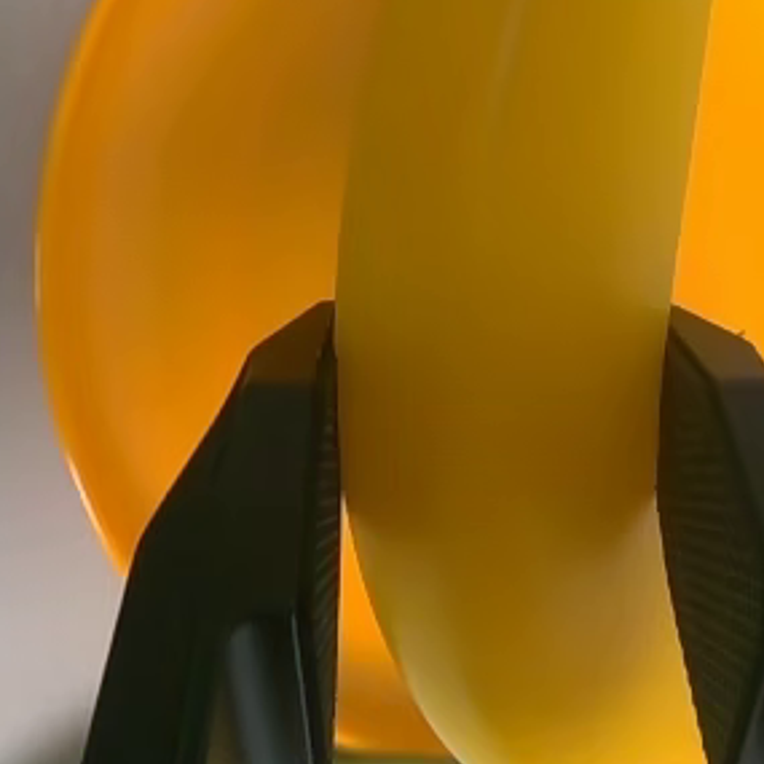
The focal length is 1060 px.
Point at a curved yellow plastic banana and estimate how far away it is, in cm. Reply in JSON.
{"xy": [521, 140], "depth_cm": 10.3}
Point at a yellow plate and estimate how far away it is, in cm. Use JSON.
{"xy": [194, 175], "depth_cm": 18.6}
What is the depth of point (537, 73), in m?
0.102
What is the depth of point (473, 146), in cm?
10.4
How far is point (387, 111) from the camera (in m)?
0.110
